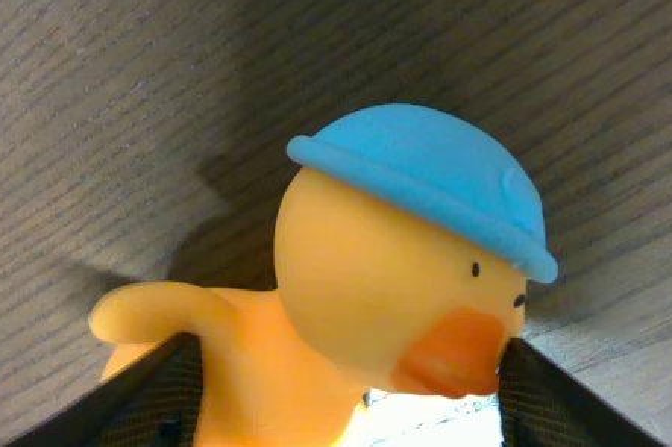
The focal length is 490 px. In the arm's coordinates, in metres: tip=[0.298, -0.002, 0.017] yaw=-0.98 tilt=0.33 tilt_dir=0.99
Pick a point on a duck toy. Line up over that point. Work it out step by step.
Duck toy: pixel (411, 253)
Spot straight below the gripper: (343, 376)
Gap right in the picture: about 0.013 m
Gap up in the picture: about 0.029 m
Picture right, in the arm's axes = (cos(yaw), sin(yaw)) = (cos(-0.98), sin(-0.98)) = (0.557, -0.830)
Picture up, in the arm's axes = (-sin(yaw), cos(yaw)) = (0.830, 0.557)
Move = gap right * picture right + gap up * picture up = 0.013 * (0.557, -0.830) + 0.029 * (0.830, 0.557) = (0.031, 0.005) m
New position = tip + move = (0.298, -0.002) + (0.031, 0.005) = (0.329, 0.003) m
Length of the move = sqrt(0.031^2 + 0.005^2) = 0.031 m
Lined up to begin with (within 0.02 m)? 0.031 >= 0.02, so no
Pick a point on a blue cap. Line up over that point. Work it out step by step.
Blue cap: pixel (401, 150)
Spot straight below the gripper: (343, 376)
Gap right in the picture: about 0.011 m
Gap up in the picture: about 0.045 m
Picture right, in the arm's axes = (cos(yaw), sin(yaw)) = (cos(-0.98), sin(-0.98)) = (0.557, -0.830)
Picture up, in the arm's axes = (-sin(yaw), cos(yaw)) = (0.830, 0.557)
Move = gap right * picture right + gap up * picture up = 0.011 * (0.557, -0.830) + 0.045 * (0.830, 0.557) = (0.043, 0.016) m
New position = tip + move = (0.298, -0.002) + (0.043, 0.016) = (0.341, 0.014) m
Length of the move = sqrt(0.043^2 + 0.016^2) = 0.046 m
Lined up to begin with (within 0.02 m)? 0.046 >= 0.02, so no
